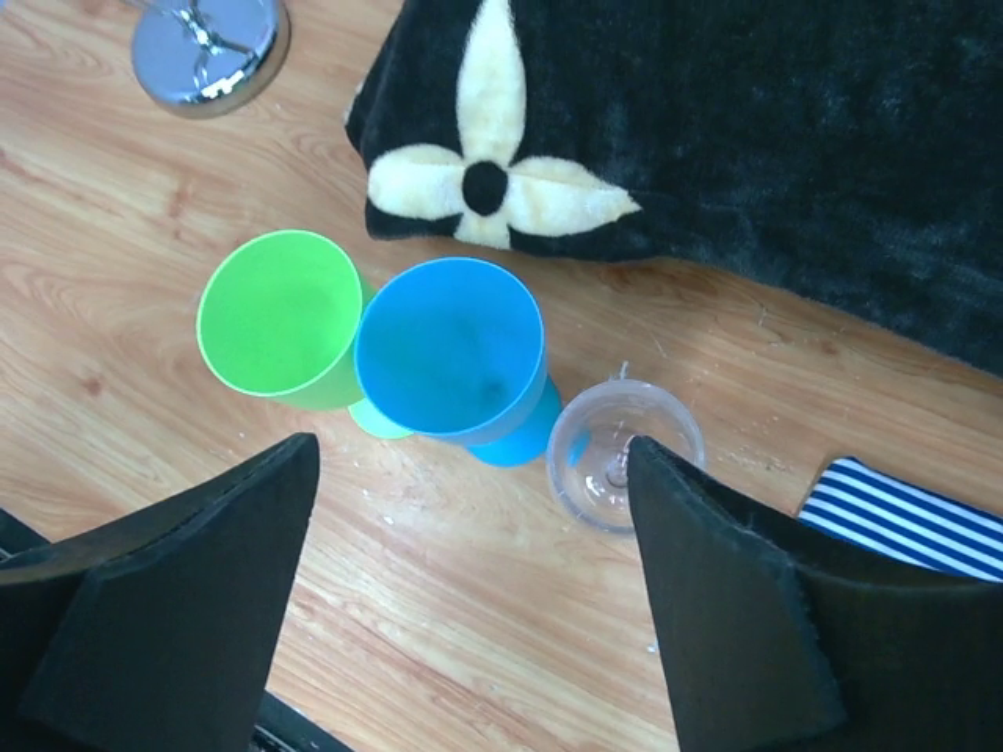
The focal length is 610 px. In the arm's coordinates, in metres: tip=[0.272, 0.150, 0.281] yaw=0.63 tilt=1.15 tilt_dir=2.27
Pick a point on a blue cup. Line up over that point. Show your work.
Blue cup: at (450, 340)
Where the gripper would land: (555, 512)
Gap right in the image ≈ -0.046 m
Gap up in the image ≈ 0.086 m
Image right, in the arm's axes = (cos(yaw), sin(yaw)) = (cos(0.63), sin(0.63)) = (0.808, 0.589)
Image up, in the arm's axes = (-sin(yaw), cos(yaw)) = (-0.589, 0.808)
Move = gap right * image right + gap up * image up = -0.046 * (0.808, 0.589) + 0.086 * (-0.589, 0.808) = (-0.088, 0.042) m
New position = tip + move = (0.272, 0.150) + (-0.088, 0.042) = (0.184, 0.192) m
Length of the move = sqrt((-0.088)^2 + 0.042^2) = 0.098 m
Lined up before moving (within 0.02 m)? 0.098 >= 0.02, so no
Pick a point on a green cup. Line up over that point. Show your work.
Green cup: at (284, 304)
Where the gripper would land: (555, 512)
Gap right in the image ≈ -0.134 m
Gap up in the image ≈ 0.105 m
Image right, in the arm's axes = (cos(yaw), sin(yaw)) = (cos(0.63), sin(0.63)) = (0.808, 0.589)
Image up, in the arm's axes = (-sin(yaw), cos(yaw)) = (-0.589, 0.808)
Move = gap right * image right + gap up * image up = -0.134 * (0.808, 0.589) + 0.105 * (-0.589, 0.808) = (-0.170, 0.006) m
New position = tip + move = (0.272, 0.150) + (-0.170, 0.006) = (0.102, 0.156) m
Length of the move = sqrt((-0.170)^2 + 0.006^2) = 0.170 m
Lined up before moving (within 0.02 m)? 0.170 >= 0.02, so no
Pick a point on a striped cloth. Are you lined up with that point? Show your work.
Striped cloth: at (858, 505)
Where the gripper would land: (555, 512)
Gap right in the image ≈ 0.180 m
Gap up in the image ≈ 0.000 m
Image right, in the arm's axes = (cos(yaw), sin(yaw)) = (cos(0.63), sin(0.63)) = (0.808, 0.589)
Image up, in the arm's axes = (-sin(yaw), cos(yaw)) = (-0.589, 0.808)
Move = gap right * image right + gap up * image up = 0.180 * (0.808, 0.589) + 0.000 * (-0.589, 0.808) = (0.145, 0.106) m
New position = tip + move = (0.272, 0.150) + (0.145, 0.106) = (0.417, 0.256) m
Length of the move = sqrt(0.145^2 + 0.106^2) = 0.180 m
Lined up (within 0.02 m)? 0.180 >= 0.02, so no
